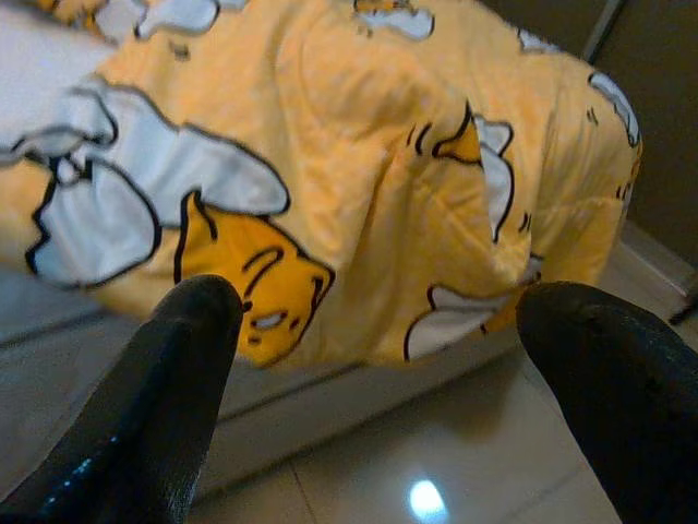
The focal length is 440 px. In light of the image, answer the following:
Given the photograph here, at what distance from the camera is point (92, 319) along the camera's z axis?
36.7 cm

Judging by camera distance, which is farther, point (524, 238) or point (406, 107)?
point (524, 238)

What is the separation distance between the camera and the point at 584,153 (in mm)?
563

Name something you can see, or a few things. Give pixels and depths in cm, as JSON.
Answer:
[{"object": "drooping quilt", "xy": [360, 175], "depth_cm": 40.9}]

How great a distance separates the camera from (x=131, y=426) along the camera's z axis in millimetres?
58

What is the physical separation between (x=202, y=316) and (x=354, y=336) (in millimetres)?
412

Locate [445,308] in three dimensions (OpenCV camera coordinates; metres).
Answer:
(0.113, 0.054, 0.510)

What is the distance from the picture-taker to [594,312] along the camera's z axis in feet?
0.255

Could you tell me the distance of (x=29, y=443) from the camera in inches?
16.18

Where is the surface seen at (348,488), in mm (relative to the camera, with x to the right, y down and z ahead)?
(3, 407, 796)

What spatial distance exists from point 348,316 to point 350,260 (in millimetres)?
78

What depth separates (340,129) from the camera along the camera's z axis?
419 mm

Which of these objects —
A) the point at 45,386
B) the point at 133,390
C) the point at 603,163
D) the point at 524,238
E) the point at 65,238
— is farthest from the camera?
the point at 603,163

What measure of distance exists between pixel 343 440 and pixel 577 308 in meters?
0.834

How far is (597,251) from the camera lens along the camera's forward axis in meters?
0.653

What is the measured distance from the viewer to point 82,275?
1.084ft

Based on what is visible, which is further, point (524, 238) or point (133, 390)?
point (524, 238)

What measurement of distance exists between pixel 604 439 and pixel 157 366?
74 mm
